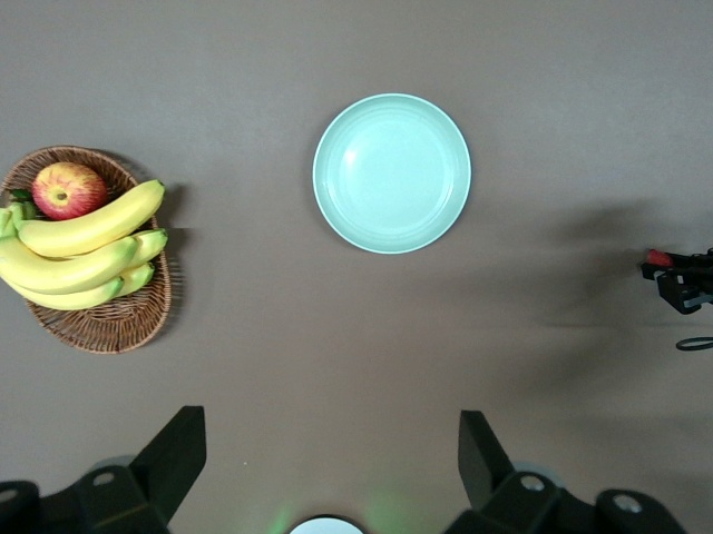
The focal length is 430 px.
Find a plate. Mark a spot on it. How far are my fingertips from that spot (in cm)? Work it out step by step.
Where the fingertips would meet: pixel (332, 434), depth: about 16.4 cm
Plate: pixel (392, 160), depth: about 56.1 cm
Forward = object depth - fingertip depth = 56.1 - 16.4 = 39.7 cm
Right of the fingertips: about 5.3 cm
Down from the fingertips: about -20.7 cm
Total distance = sqrt(forward^2 + right^2 + down^2) = sqrt(39.7^2 + 5.3^2 + (-20.7)^2) = 45.1 cm
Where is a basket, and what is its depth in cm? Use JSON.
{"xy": [119, 325], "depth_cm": 60.8}
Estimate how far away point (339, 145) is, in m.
0.55
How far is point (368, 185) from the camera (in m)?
0.57
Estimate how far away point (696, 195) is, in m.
0.57
